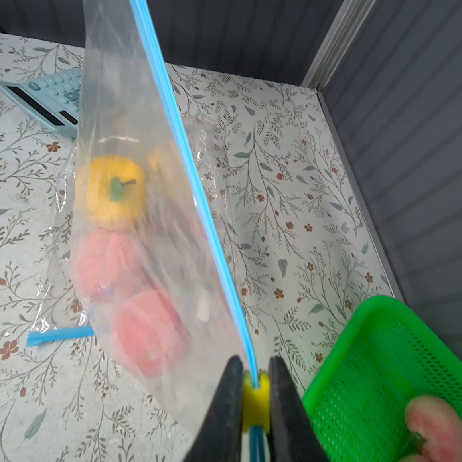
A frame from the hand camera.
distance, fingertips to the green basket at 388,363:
42.6 cm
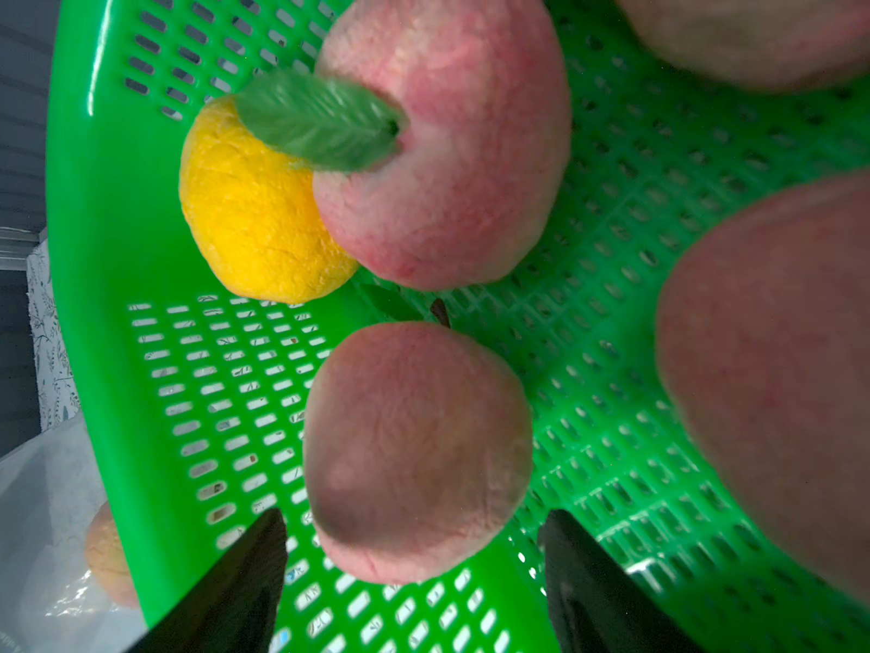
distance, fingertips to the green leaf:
9.6 cm
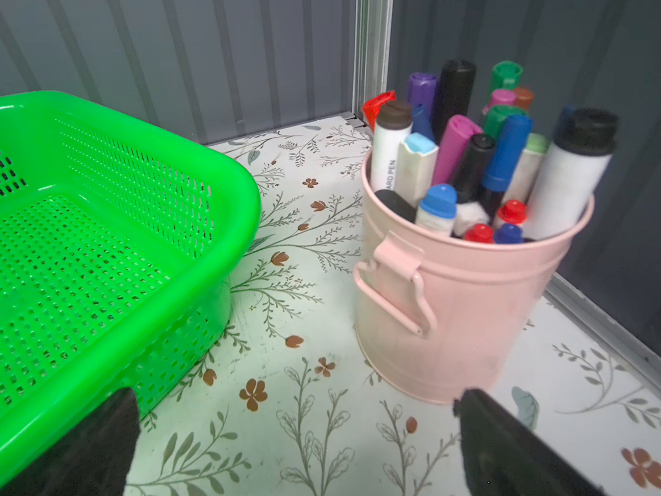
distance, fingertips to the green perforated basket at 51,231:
32.5 cm
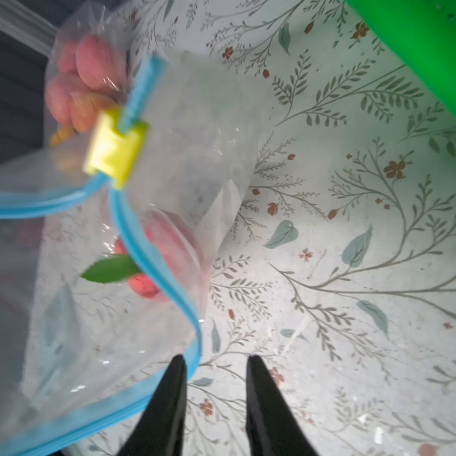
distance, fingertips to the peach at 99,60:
41.4 cm
